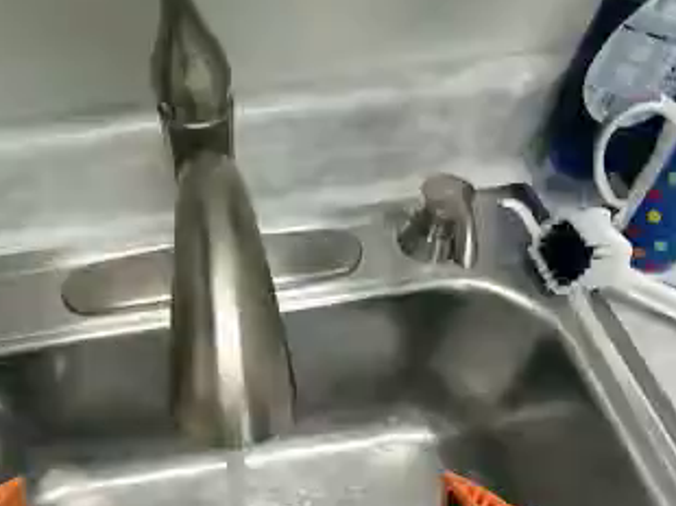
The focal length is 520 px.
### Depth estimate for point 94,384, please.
Looks like 17.1 inches.

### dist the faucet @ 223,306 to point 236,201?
About 2.1 inches apart.

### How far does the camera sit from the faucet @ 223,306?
About 7.5 inches from the camera.

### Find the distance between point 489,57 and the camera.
20.9 inches from the camera.

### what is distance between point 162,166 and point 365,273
About 7.9 inches, straight-line.

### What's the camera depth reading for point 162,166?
I'd estimate 18.1 inches.

